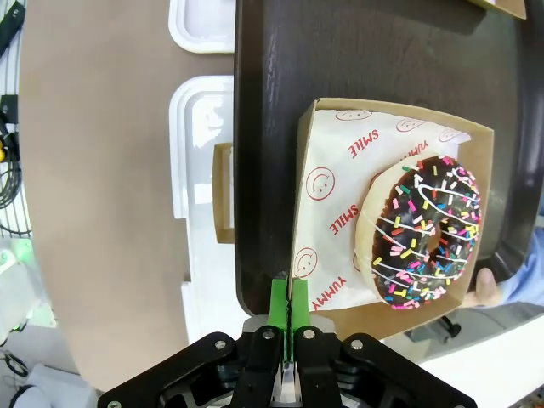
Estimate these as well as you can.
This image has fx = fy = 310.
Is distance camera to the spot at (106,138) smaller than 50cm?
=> Yes
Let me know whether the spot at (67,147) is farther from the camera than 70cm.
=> No
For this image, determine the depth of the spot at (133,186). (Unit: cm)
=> Approx. 39.3cm
